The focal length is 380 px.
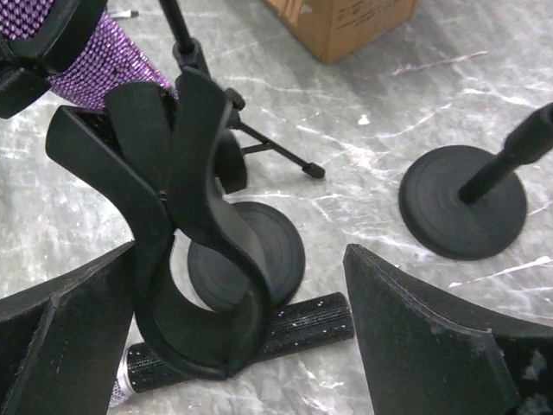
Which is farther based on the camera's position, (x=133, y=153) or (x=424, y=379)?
(x=133, y=153)

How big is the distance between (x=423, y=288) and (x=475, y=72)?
0.39m

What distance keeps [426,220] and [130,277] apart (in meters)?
0.28

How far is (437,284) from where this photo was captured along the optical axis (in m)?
0.34

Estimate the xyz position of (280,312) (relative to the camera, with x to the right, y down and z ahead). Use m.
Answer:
(0.003, 0.088, 0.317)

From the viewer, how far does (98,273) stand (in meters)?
0.11

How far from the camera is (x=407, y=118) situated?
39.3 cm

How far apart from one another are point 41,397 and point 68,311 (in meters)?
0.02

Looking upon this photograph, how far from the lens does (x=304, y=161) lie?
36.3 centimetres

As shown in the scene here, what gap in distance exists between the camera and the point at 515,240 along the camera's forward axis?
348mm

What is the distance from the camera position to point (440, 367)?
0.07 metres

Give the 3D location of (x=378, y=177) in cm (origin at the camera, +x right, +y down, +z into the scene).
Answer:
(10.0, -2.9, 37.4)

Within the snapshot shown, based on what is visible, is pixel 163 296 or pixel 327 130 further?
pixel 327 130

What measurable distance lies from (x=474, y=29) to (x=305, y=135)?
227mm

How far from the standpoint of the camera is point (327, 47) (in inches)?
15.39

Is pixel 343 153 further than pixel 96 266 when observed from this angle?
Yes

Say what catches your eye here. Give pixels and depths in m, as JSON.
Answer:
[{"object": "black clip holder", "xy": [195, 233], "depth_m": 0.111}]

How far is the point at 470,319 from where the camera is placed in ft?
0.26
